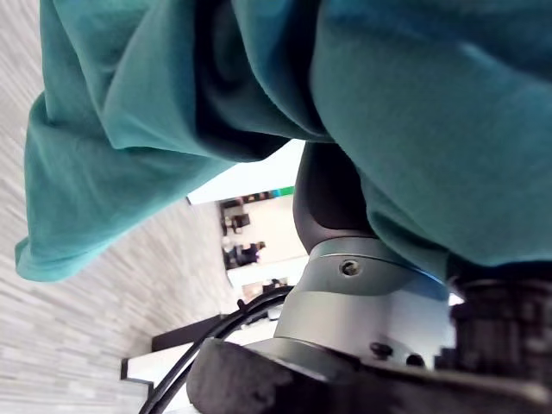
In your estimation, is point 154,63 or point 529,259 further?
point 154,63

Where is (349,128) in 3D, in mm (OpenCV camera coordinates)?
(16, -21, 64)

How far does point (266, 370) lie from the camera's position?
0.06m

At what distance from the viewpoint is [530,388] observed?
0.04 m

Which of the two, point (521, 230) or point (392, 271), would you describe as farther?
point (392, 271)

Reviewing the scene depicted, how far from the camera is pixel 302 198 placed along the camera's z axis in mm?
117

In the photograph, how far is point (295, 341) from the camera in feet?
0.27

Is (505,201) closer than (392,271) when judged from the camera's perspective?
Yes

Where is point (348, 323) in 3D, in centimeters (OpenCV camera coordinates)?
(2.1, 3.5, 8.4)

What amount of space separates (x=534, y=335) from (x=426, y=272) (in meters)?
0.04

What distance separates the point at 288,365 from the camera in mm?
61

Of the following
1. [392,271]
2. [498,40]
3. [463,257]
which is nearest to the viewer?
[498,40]

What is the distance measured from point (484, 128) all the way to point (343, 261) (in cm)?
6.4

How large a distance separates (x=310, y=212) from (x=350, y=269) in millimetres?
30

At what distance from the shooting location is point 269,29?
5.8cm

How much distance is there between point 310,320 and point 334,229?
3.7 centimetres

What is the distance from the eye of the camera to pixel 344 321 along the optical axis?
8.4cm

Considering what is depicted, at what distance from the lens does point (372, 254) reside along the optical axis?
3.79 inches

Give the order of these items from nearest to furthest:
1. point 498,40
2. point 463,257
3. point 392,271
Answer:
point 498,40 < point 463,257 < point 392,271

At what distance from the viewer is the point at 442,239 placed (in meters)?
0.06

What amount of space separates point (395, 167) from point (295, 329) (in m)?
0.06

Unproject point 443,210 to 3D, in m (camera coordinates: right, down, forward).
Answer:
(0.036, -0.001, 0.059)

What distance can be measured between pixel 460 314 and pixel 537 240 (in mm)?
22
